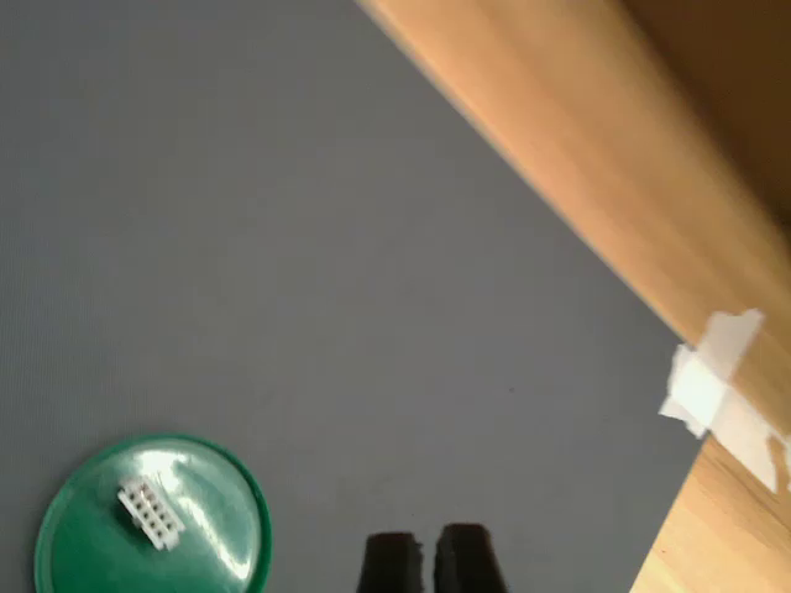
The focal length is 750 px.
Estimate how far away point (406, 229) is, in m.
0.370
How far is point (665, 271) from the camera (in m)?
0.435
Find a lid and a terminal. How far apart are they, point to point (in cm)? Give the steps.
Lid: pixel (218, 550), depth ≈ 30.3 cm
Terminal: pixel (150, 514), depth ≈ 29.5 cm
Difference across the image ≈ 3.0 cm
Depth difference = 30.3 - 29.5 = 0.8 cm
Straight-line distance = √(difference across the image² + depth difference²) = √(3.0² + 0.8²) = 3.1 cm
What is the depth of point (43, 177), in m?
0.308
